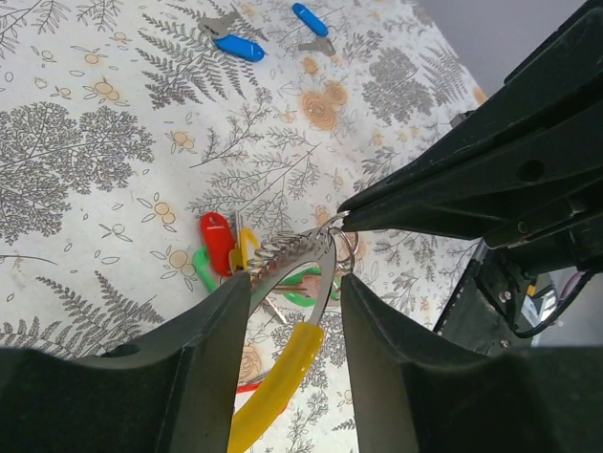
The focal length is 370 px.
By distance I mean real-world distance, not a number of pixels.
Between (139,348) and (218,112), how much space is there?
26.2cm

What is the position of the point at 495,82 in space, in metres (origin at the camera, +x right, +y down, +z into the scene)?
(0.342, -0.254, 0.652)

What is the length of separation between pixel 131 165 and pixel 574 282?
599 millimetres

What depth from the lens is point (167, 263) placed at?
0.241 meters

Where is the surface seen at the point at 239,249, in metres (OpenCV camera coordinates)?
(-0.044, 0.016, 0.261)

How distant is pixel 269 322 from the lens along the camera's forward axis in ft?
0.870

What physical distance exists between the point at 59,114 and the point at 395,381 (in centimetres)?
26.2

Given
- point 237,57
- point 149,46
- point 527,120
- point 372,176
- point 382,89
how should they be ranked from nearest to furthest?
point 527,120
point 149,46
point 237,57
point 372,176
point 382,89

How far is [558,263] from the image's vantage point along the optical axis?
0.420 m

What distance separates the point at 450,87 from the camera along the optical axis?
21.83 inches

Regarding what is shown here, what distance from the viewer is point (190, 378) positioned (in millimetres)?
72

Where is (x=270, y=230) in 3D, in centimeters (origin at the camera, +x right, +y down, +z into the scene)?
(-2.4, 0.3, 29.3)

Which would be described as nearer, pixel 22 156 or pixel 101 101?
pixel 22 156

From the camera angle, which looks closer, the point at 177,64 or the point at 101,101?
the point at 101,101

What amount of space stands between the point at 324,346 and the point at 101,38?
282mm

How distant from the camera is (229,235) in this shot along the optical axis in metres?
0.267

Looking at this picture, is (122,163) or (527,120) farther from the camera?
(122,163)

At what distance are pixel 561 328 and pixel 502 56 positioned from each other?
1.456 feet

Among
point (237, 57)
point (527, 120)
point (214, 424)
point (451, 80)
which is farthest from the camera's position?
point (451, 80)

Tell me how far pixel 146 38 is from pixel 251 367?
26.3cm

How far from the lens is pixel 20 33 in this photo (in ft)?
0.793

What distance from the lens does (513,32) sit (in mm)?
598

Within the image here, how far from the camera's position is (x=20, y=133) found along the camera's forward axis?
22.1 centimetres
